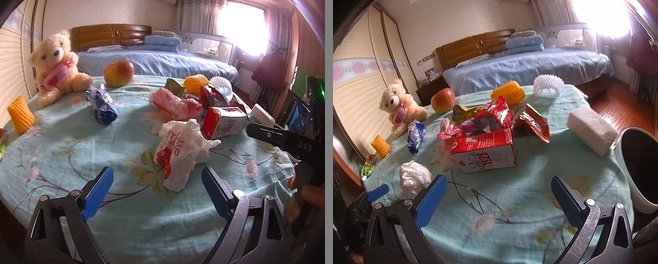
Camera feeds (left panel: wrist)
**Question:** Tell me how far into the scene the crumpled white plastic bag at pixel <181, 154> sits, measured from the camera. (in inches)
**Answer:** Around 4.6 in.

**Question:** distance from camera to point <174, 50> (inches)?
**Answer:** Close to 61.0 in.

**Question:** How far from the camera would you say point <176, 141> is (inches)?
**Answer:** 4.7 in from the camera.

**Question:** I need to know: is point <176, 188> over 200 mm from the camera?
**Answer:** No

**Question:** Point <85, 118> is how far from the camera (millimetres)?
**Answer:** Its depth is about 219 mm.

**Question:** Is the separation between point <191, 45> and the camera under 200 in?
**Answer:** Yes

